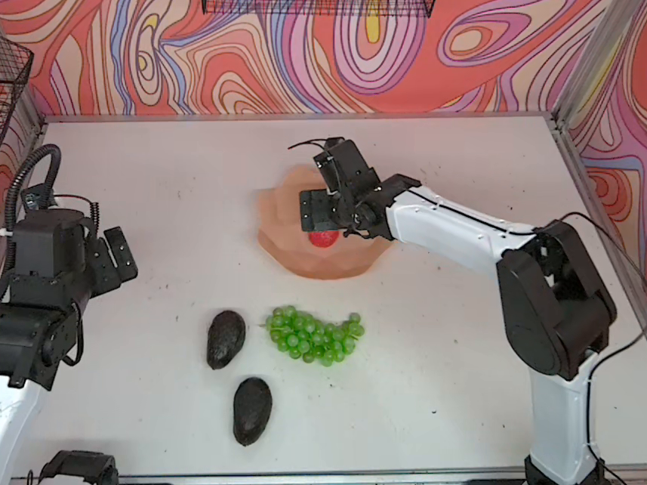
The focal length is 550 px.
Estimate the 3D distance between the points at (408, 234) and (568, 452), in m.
0.292
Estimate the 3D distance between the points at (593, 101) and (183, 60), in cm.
88.2
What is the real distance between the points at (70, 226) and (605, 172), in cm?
106.4
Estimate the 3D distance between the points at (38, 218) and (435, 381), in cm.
65.2
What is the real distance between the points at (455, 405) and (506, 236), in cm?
41.8
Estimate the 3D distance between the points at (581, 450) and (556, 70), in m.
0.835
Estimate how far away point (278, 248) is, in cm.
99.4
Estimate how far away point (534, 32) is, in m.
1.129
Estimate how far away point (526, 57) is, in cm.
117.3
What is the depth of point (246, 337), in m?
0.894
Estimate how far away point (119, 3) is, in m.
1.067
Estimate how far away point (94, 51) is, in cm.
113.7
